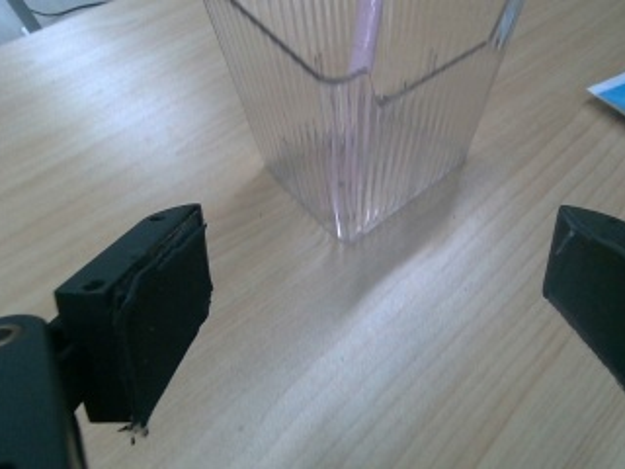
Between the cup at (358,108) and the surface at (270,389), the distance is 5 inches.
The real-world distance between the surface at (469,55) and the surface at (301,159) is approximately 3 inches.
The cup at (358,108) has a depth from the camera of 6 inches.
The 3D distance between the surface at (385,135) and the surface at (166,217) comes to 4 inches.
